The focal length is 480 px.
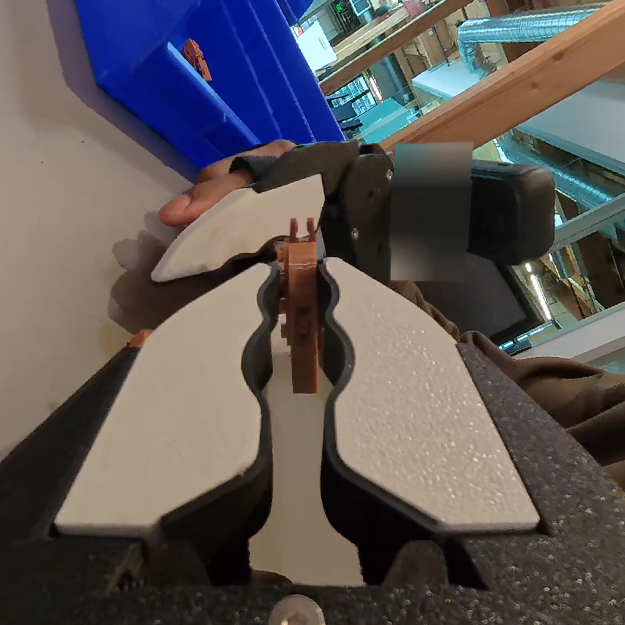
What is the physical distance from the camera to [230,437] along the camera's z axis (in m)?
0.076

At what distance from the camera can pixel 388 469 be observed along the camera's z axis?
7.1 centimetres

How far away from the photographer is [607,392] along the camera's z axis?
403mm

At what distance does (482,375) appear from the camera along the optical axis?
0.089m

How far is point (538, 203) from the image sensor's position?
0.208 m

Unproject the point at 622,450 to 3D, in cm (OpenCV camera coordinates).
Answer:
(23.4, 10.5, 36.9)

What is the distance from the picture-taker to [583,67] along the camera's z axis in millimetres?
1665

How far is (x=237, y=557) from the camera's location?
0.187m

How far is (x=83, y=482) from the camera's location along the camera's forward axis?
6.9 cm

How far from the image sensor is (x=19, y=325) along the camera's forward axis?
0.147 meters

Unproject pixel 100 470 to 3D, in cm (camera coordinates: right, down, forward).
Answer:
(-3.1, 2.3, 7.0)
